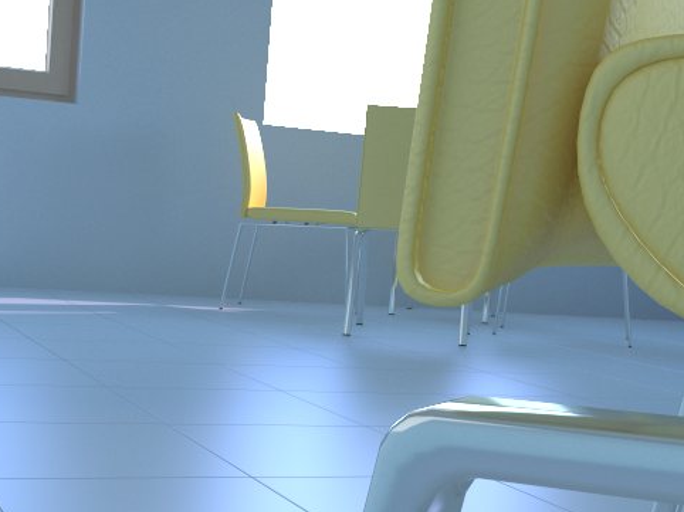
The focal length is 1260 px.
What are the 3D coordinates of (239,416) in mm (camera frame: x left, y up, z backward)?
(175, -273, -2121)

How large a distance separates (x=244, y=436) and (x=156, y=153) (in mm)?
3134

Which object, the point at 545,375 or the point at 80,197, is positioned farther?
the point at 80,197

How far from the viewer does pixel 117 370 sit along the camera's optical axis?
2.58 metres

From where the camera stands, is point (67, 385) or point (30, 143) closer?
point (67, 385)

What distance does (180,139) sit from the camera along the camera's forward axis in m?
4.98

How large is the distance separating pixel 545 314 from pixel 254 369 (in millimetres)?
3141

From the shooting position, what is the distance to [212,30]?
5.01 metres

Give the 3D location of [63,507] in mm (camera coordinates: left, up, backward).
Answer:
(312, -281, -1381)

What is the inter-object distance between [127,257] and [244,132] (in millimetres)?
797

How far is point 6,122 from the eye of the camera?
15.4ft

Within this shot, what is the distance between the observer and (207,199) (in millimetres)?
5036

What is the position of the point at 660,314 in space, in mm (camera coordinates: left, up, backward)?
(-1494, -277, -5999)

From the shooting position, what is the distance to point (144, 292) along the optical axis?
495 centimetres

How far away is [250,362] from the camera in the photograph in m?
2.92

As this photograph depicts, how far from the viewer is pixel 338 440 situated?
197 cm

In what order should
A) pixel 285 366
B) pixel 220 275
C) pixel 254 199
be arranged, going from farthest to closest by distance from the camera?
1. pixel 220 275
2. pixel 254 199
3. pixel 285 366

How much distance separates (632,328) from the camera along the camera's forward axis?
525 centimetres

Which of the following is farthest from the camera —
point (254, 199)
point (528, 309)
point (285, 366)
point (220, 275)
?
point (528, 309)

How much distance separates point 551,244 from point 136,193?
4.79 metres

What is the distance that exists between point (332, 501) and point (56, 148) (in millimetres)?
3487

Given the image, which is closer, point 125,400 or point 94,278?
point 125,400

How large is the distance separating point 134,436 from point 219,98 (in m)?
3.31
